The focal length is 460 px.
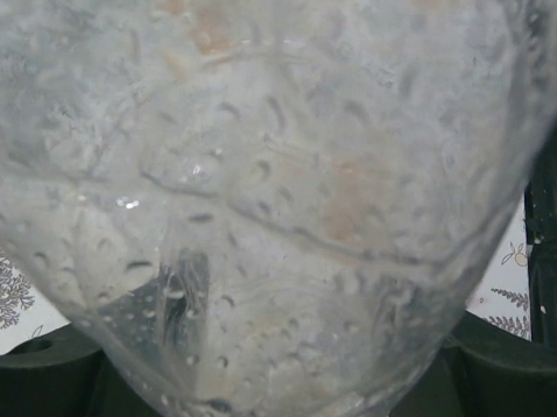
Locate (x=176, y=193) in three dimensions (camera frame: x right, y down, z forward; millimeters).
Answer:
(-14, -2, 63)

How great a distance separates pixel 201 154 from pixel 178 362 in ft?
0.121

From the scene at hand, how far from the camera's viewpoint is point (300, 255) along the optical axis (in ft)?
0.217

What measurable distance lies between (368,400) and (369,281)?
28 millimetres

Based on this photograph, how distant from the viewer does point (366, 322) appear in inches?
2.86

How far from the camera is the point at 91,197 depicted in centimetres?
6.8

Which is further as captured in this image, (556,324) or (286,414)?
(556,324)

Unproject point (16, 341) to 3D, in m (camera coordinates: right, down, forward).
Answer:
(-0.123, 0.063, 0.216)

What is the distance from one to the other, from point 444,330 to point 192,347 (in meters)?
0.045

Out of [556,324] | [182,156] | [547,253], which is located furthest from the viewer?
[547,253]

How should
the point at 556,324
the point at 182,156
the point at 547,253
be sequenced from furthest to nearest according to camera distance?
the point at 547,253, the point at 556,324, the point at 182,156

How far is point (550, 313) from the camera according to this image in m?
0.254

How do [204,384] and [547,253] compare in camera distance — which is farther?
[547,253]

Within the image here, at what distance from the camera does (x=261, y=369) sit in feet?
0.240

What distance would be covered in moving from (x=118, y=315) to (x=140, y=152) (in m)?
0.029

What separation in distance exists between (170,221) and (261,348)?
0.97 inches

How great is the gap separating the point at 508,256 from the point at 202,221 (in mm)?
251

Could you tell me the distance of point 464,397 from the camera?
6.9 centimetres

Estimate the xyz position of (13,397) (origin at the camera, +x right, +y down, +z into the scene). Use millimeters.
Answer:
(-30, 21, 52)

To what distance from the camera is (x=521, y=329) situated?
0.798ft

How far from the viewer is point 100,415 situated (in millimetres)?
73

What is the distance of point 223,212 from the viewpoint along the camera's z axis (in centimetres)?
6.4

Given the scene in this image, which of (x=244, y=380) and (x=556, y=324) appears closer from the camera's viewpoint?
(x=244, y=380)
